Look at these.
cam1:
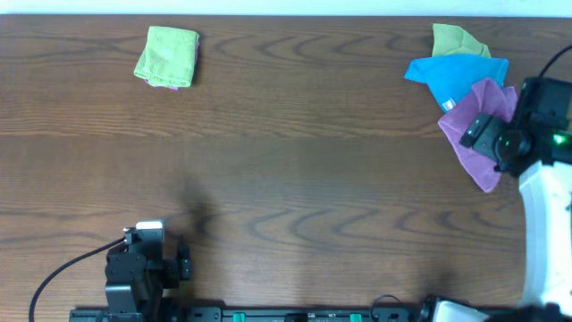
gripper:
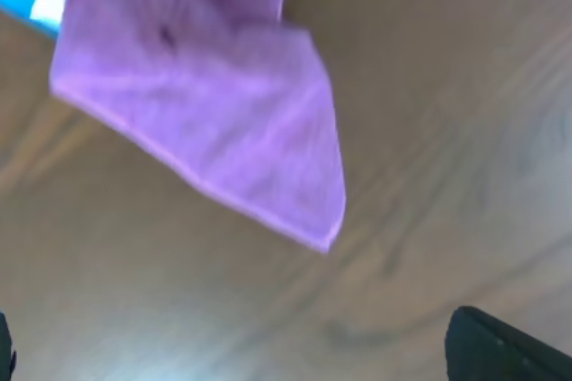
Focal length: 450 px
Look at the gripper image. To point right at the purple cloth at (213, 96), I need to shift 0.006 meters left and 0.003 meters up.
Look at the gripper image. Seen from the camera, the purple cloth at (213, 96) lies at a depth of 0.272 meters.
